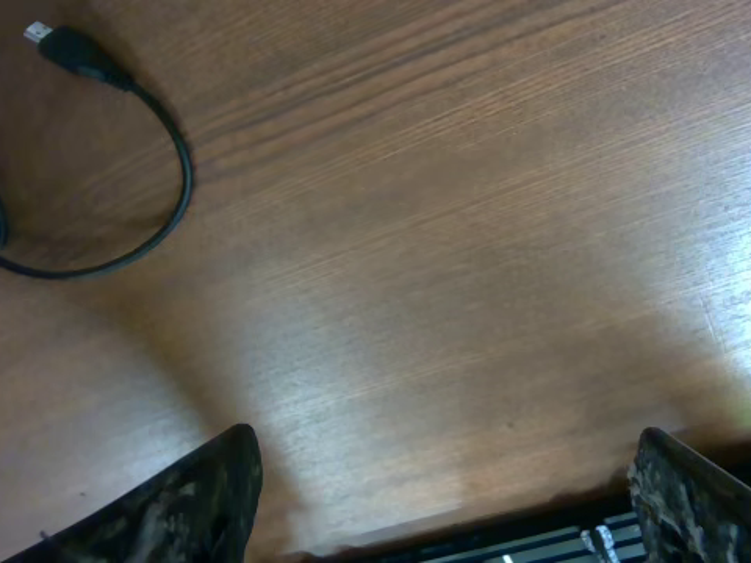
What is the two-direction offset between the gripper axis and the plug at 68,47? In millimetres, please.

It's 210 millimetres to the left and 72 millimetres up in the gripper's frame.

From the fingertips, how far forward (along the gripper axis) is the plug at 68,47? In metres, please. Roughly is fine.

That'd be 0.23 metres.

